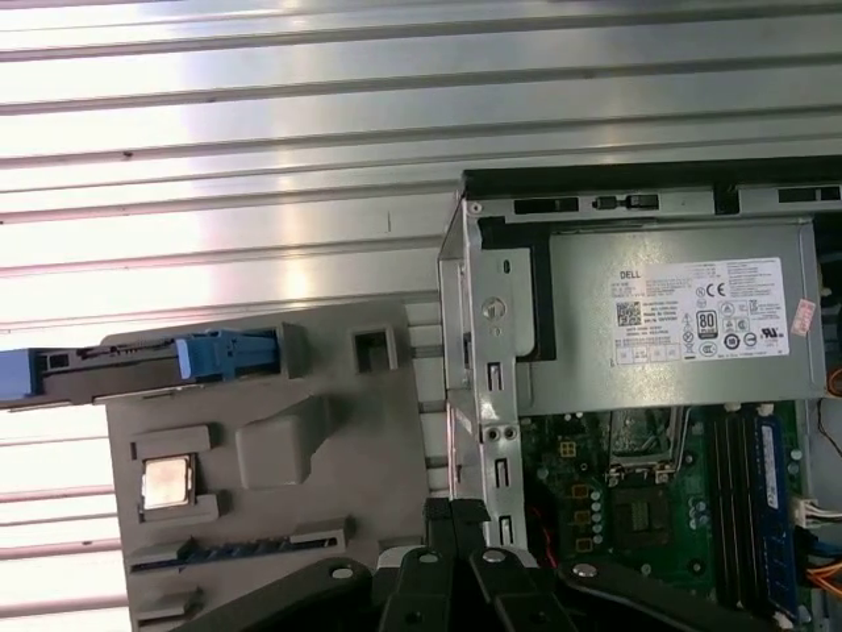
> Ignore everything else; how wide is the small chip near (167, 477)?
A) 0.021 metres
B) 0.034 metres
B)
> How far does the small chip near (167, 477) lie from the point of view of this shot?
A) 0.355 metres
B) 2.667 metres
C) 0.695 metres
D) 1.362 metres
A)
